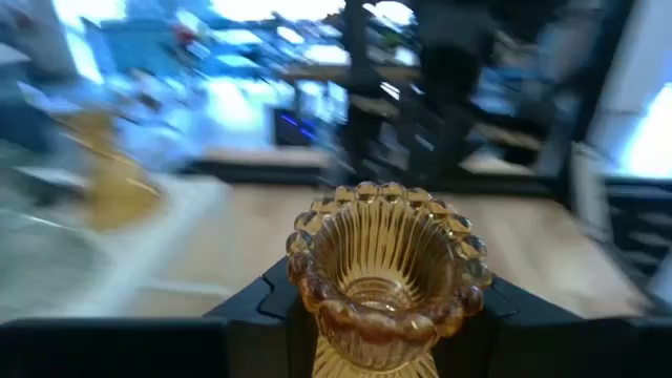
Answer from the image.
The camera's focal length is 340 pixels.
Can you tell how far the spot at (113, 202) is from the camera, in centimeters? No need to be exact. around 28 cm
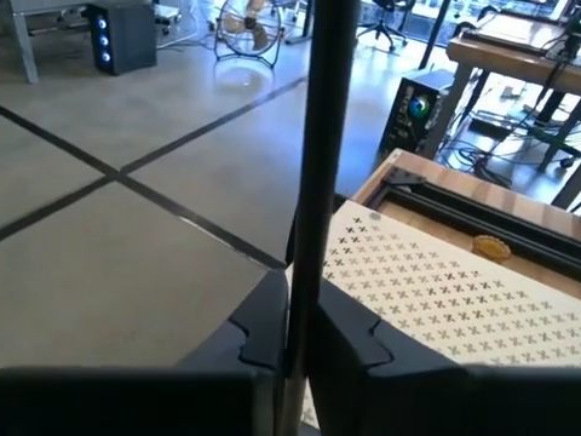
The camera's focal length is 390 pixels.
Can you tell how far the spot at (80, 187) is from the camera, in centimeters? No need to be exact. around 196 cm
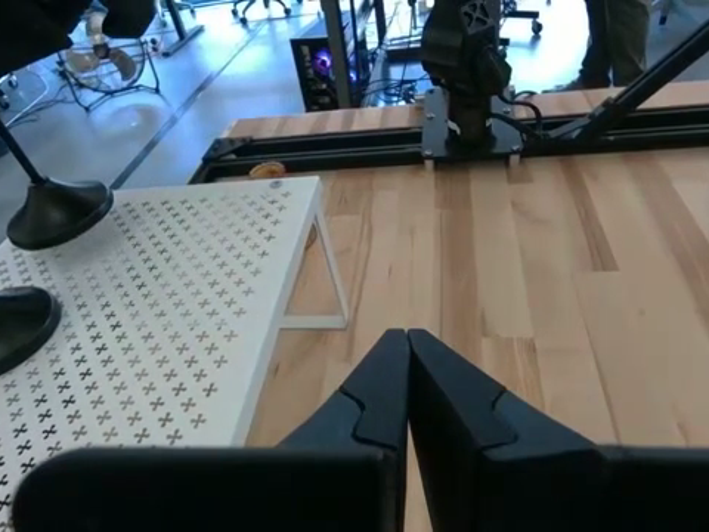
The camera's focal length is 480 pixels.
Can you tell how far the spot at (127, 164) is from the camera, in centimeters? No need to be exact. around 287 cm
